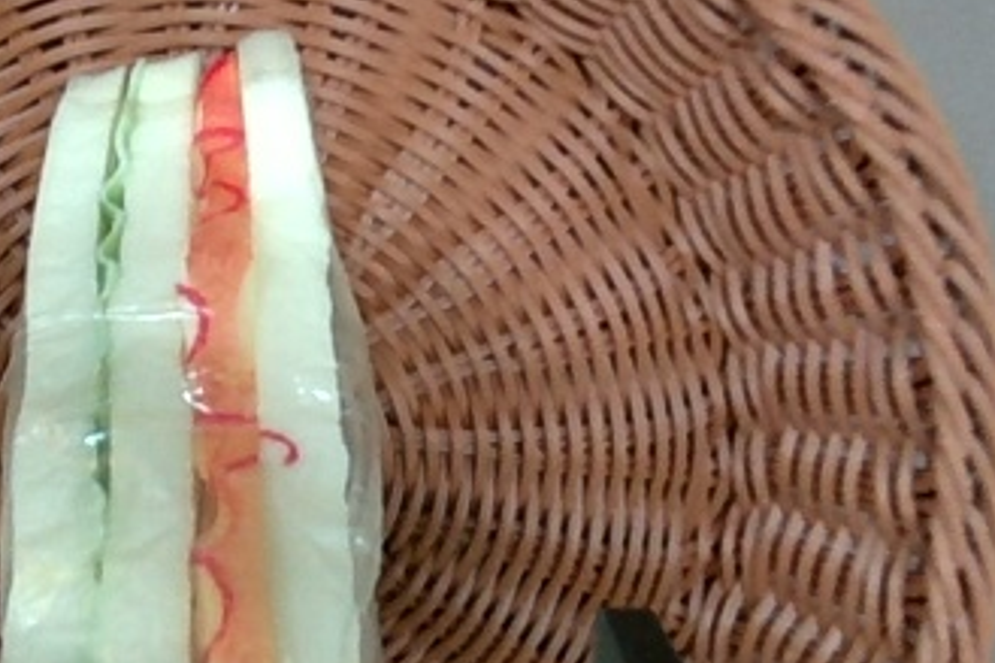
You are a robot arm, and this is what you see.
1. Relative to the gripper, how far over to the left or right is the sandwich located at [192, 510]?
left by 0.8 cm
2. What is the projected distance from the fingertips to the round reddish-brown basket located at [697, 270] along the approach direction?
approximately 9.2 cm
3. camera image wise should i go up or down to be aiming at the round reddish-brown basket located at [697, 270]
up
